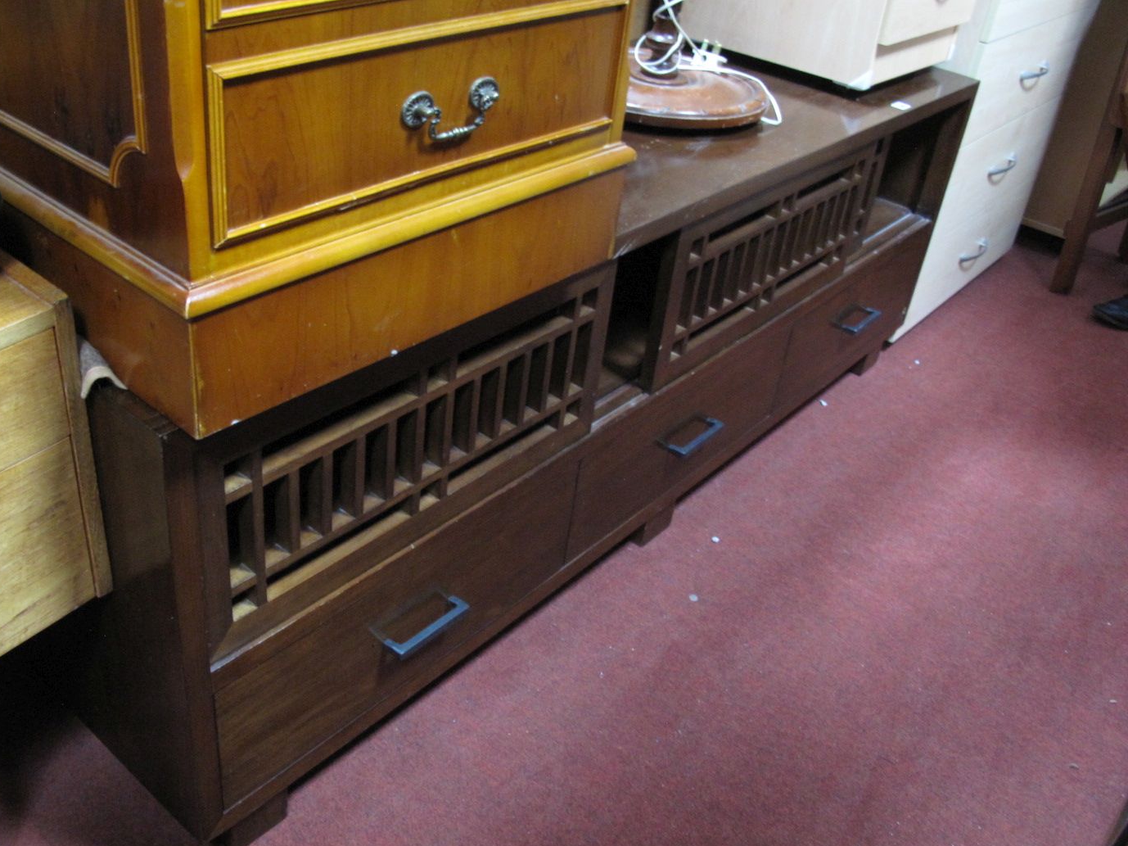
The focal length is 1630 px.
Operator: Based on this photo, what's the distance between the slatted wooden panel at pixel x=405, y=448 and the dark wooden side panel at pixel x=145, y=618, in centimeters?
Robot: 32.4 centimeters
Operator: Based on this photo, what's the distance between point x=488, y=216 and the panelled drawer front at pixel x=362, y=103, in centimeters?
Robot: 21.1 centimeters
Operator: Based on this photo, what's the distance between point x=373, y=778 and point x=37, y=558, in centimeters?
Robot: 54.4 centimeters
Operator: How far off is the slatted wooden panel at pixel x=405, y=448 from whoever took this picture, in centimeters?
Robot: 172.9 centimeters
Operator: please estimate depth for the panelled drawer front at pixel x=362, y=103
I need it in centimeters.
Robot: 141.1 centimeters
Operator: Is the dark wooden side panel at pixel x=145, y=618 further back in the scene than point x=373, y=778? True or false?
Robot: False
